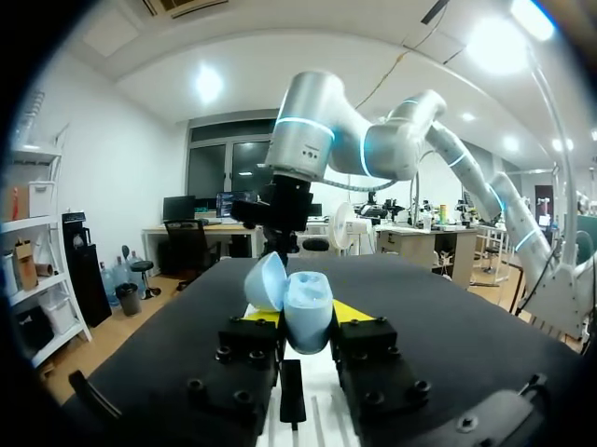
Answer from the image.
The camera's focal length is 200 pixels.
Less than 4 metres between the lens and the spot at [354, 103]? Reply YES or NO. YES
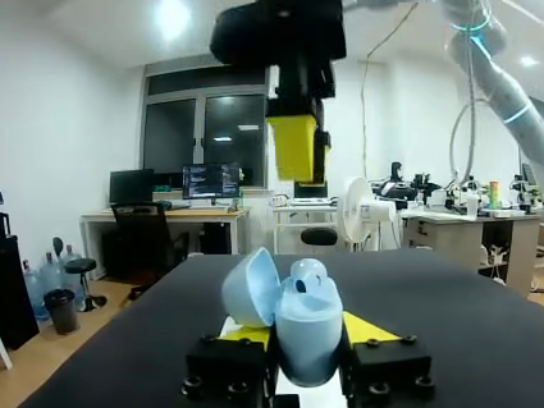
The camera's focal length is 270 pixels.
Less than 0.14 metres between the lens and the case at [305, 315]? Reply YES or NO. YES
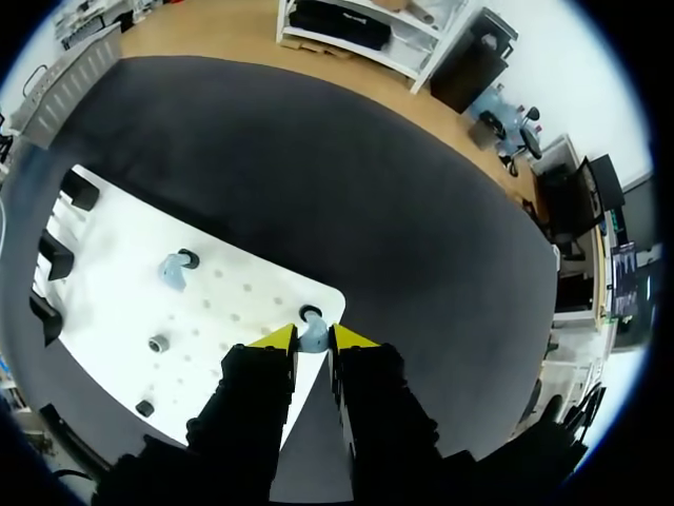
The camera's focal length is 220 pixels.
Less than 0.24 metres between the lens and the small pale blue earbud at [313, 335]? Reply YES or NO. YES
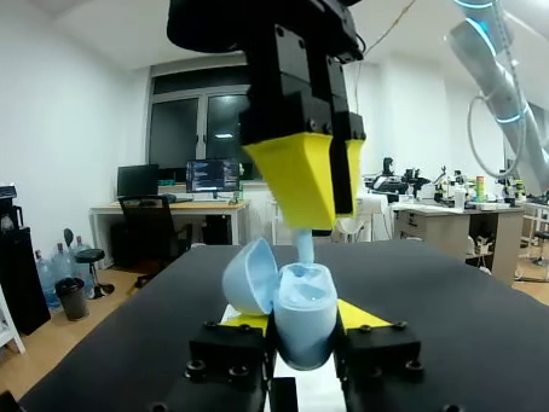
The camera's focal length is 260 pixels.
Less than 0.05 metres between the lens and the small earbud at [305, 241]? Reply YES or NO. NO
